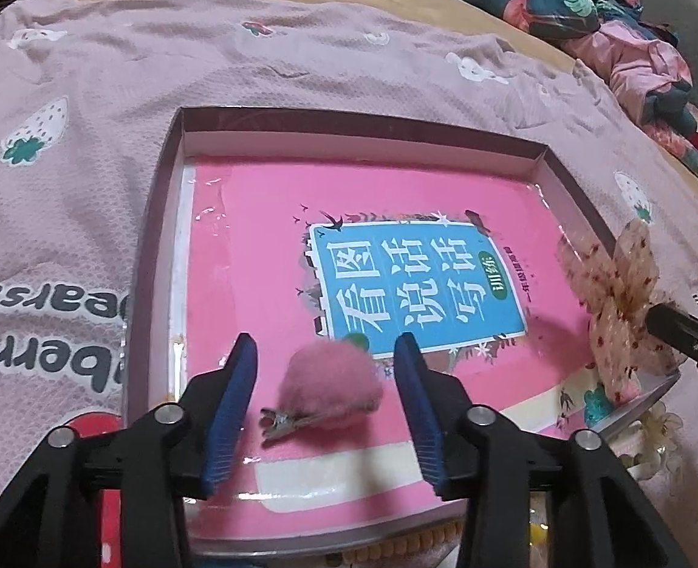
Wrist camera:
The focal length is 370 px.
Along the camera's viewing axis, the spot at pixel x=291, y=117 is 22.0 centimetres out.
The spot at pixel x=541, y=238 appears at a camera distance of 26.2 centimetres.
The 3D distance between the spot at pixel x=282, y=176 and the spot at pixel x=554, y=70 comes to 61.7 centimetres.
